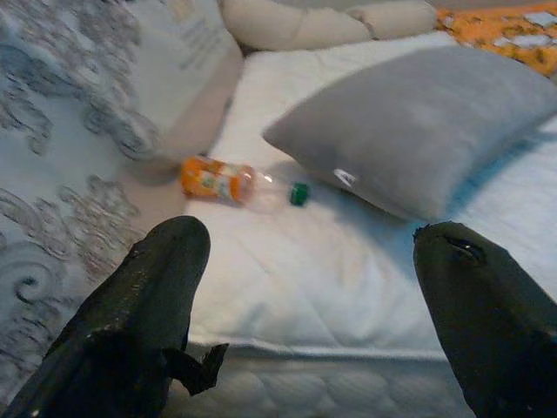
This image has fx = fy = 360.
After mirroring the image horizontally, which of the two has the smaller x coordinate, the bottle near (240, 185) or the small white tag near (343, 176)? the small white tag
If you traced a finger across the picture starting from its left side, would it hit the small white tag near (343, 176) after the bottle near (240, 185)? yes
